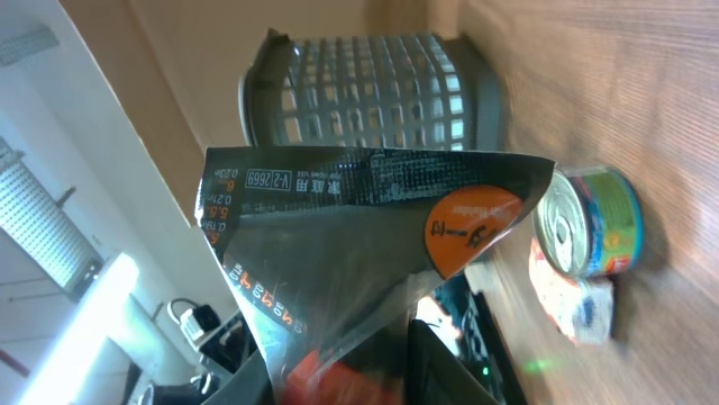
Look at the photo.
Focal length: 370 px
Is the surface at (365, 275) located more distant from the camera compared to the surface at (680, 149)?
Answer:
Nope
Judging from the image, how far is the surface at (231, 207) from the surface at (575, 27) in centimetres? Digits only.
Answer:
26.7
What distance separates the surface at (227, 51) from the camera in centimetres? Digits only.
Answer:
79.9
